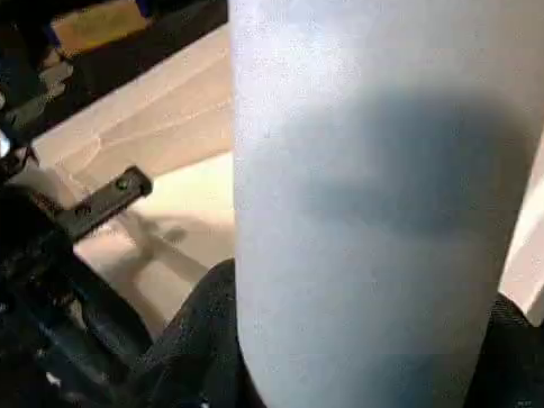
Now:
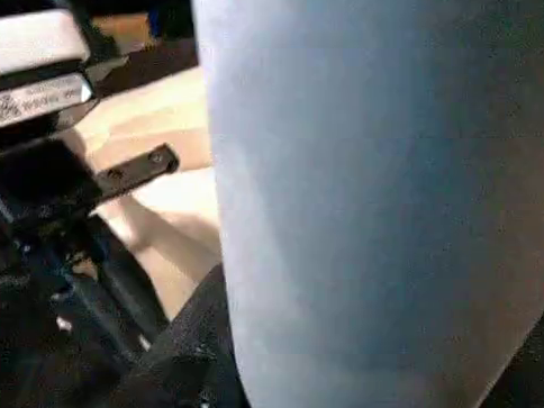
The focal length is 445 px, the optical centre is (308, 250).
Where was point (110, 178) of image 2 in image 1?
[79, 215]
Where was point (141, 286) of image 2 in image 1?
[124, 327]
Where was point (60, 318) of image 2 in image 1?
[49, 374]
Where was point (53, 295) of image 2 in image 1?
[38, 351]
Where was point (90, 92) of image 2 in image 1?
[9, 144]
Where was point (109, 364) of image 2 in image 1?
out of view
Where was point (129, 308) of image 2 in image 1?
[114, 355]
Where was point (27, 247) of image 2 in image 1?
[2, 306]
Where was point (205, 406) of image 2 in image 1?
on the gripper
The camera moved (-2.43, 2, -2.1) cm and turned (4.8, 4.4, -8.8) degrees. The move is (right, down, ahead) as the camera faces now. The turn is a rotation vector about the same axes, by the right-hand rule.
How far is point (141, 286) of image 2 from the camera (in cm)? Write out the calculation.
Match in image 1: (124, 327)
Lens distortion: small
Without the rotation = (124, 327) rotated by (-4.8, -4.4, 8.8) degrees = (66, 336)
Parallax in x = 66 − 141 = -75 px
Pixels from centre = 66 − 308 = -242 px
Depth = (focal length × move right − pixels from centre × move ahead) ÷ parallax = (445 × (-2.43) − (-242) × (-2.1)) ÷ (-75) = (-1081.35 − 508.2) ÷ (-75) = -1589.55 ÷ (-75) = 21.2 cm
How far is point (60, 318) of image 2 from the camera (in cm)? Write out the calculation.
Match in image 1: (49, 374)
Lens distortion: small
Without the rotation = (49, 374) rotated by (-4.8, -4.4, 8.8) degrees = (-27, 375)
Parallax in x = -27 − 60 = -87 px
Pixels from centre = -27 − 308 = -335 px
Depth = (focal length × move right − pixels from centre × move ahead) ÷ parallax = (445 × (-2.43) − (-335) × (-2.1)) ÷ (-87) = (-1081.35 − 703.5) ÷ (-87) = -1784.85 ÷ (-87) = 20.5 cm
